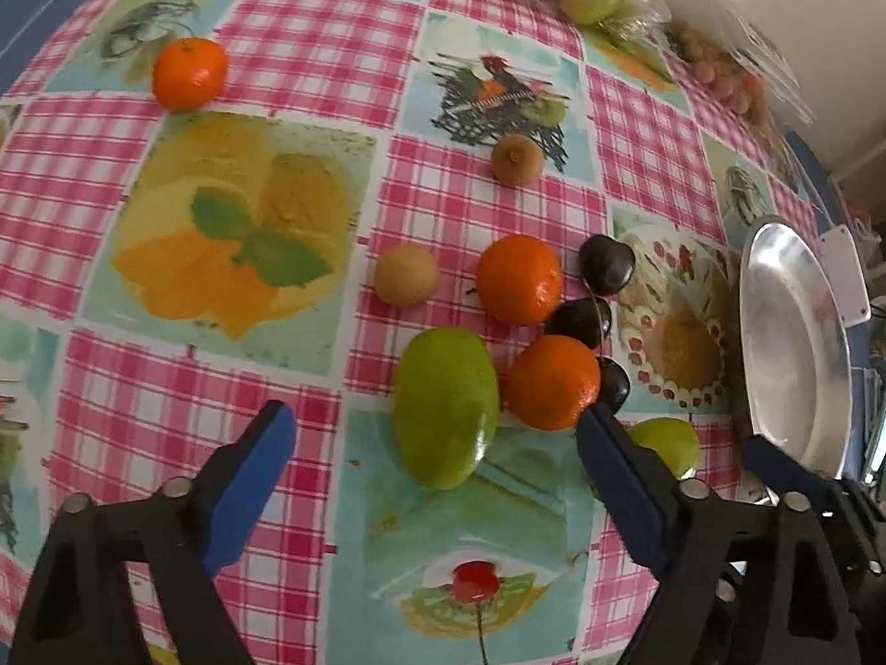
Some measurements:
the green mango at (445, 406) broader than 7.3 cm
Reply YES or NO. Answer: NO.
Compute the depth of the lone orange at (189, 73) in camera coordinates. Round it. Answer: About 14 cm.
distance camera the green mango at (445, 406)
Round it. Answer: About 12 cm.
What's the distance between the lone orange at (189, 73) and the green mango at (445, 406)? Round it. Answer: About 18 cm.
